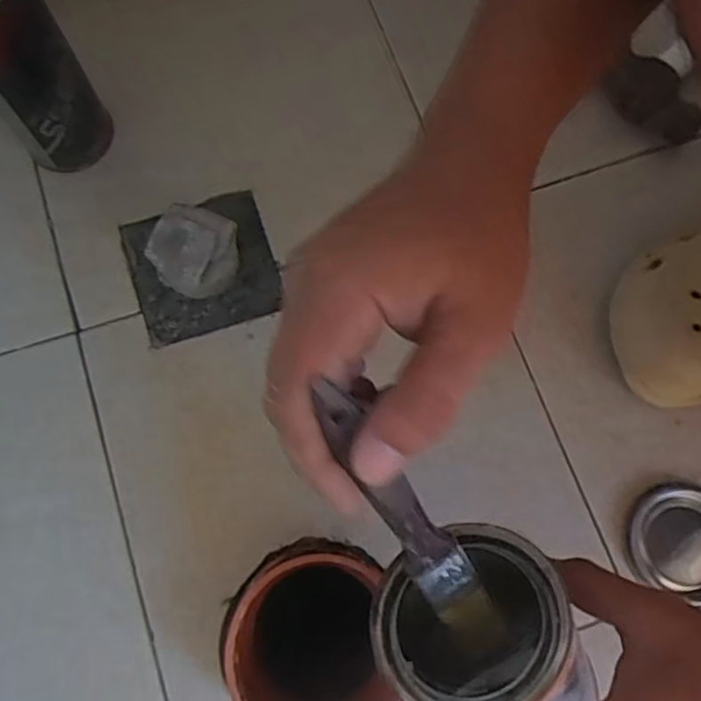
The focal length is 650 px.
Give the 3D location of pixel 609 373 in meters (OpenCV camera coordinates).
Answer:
(0.183, 0.016, 0.461)

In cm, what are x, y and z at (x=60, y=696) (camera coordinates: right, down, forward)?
(-17.5, 20.9, 39.3)

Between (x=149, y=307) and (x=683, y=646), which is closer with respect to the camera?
(x=683, y=646)

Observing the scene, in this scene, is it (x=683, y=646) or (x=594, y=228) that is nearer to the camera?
(x=683, y=646)

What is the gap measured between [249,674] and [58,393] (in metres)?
0.221

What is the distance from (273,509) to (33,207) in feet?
0.923

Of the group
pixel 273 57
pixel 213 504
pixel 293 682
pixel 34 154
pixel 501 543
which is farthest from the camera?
pixel 273 57

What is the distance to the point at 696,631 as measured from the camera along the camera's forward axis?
256mm

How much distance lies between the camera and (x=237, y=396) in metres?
0.450

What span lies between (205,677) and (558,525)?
0.807ft

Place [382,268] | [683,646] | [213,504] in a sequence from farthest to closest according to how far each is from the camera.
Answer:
[213,504], [683,646], [382,268]

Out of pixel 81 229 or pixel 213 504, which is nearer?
pixel 213 504

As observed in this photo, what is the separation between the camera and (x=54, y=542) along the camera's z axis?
41.6 centimetres

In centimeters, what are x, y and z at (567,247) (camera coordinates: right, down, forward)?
(15.7, -7.4, 47.2)

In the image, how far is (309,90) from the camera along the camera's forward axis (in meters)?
0.524

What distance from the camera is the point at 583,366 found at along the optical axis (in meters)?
0.460

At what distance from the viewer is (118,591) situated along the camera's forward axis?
0.412 meters

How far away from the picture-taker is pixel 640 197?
49.4 cm

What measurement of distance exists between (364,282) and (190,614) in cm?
29.5

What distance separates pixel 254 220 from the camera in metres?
0.491

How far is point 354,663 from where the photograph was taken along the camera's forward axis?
0.387 meters

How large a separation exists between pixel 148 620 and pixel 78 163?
32.1cm

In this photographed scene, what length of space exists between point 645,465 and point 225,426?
288 mm
